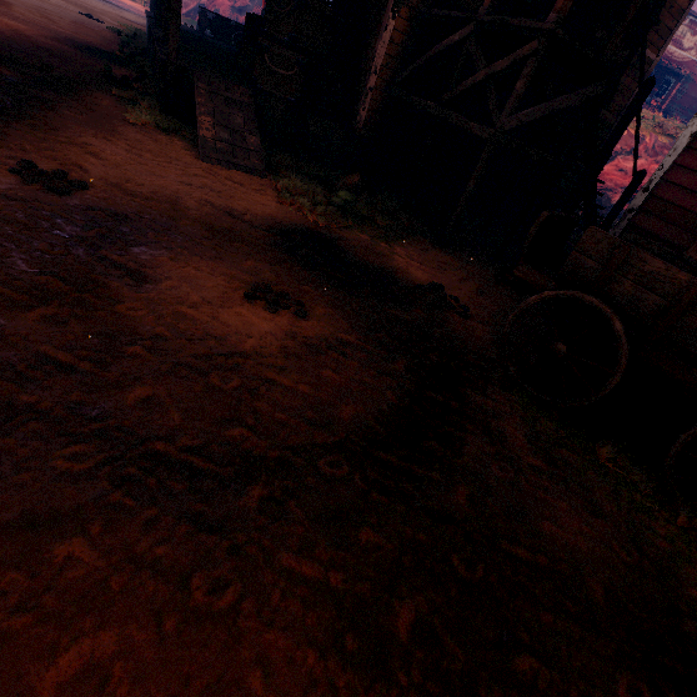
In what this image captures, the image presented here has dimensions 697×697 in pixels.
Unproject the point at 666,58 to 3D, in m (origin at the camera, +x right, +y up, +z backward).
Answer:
(26.76, 24.38, -33.46)

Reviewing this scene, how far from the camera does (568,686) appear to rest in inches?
75.1

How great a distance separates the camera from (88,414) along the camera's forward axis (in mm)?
2297

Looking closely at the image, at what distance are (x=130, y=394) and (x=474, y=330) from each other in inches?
151

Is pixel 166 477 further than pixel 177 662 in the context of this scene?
Yes

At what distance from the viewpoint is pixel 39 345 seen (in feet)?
8.47

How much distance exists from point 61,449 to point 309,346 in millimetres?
1908

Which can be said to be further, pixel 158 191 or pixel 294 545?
pixel 158 191

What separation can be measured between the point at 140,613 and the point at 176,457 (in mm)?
782

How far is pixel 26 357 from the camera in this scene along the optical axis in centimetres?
247

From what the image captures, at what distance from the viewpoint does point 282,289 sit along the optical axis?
4.18m

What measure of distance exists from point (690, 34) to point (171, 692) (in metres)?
50.1

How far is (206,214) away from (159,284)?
1.91 meters

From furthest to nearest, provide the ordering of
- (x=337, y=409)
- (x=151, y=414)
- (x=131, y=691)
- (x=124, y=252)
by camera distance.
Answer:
1. (x=124, y=252)
2. (x=337, y=409)
3. (x=151, y=414)
4. (x=131, y=691)

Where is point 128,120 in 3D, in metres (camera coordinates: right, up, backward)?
(-3.77, 3.91, -7.14)

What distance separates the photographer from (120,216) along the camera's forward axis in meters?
4.29

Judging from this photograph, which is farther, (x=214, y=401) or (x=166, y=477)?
(x=214, y=401)

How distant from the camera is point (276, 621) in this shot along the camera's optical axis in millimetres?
1753

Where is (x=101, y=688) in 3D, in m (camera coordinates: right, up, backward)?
(-0.88, -1.22, -1.42)

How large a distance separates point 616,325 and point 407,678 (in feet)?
10.5

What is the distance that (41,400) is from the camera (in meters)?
2.28

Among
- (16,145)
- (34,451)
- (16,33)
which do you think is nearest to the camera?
(34,451)

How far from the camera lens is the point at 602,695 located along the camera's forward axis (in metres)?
1.92
